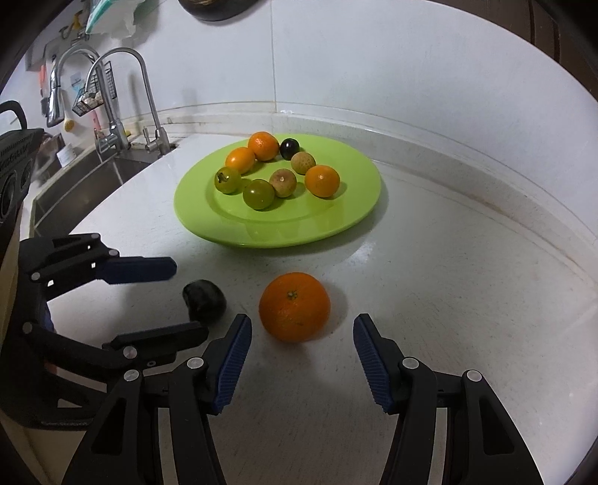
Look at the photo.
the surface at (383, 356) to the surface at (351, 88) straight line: 11.9 inches.
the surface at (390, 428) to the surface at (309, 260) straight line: 5.2 inches.
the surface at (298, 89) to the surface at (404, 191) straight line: 8.2 inches.
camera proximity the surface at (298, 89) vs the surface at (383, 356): The surface at (383, 356).
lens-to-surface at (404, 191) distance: 9.4 inches.
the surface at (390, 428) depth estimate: 3.8 inches.
